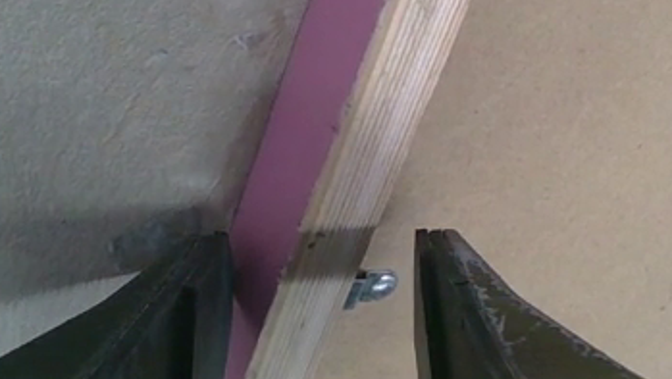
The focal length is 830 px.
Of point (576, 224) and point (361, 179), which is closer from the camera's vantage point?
point (361, 179)

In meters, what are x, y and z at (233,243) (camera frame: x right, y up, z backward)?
(-0.019, -0.010, -0.157)

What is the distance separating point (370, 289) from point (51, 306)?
0.066 meters

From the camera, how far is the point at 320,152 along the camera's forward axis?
13.9 centimetres

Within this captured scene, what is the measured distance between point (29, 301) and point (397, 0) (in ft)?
0.262

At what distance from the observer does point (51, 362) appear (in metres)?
0.089

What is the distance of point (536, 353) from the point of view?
0.089m

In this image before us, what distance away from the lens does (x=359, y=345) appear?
0.634 feet

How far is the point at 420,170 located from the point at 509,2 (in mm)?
38

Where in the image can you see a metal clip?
(372, 291)

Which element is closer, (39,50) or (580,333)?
(39,50)

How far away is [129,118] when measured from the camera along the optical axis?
0.133m

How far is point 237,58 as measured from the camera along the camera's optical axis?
13.6cm

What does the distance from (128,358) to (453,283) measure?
46 millimetres

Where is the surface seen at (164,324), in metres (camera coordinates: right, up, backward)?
(-0.020, -0.016, -0.102)

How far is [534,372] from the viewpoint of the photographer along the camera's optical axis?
0.276ft

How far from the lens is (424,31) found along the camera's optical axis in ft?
0.438
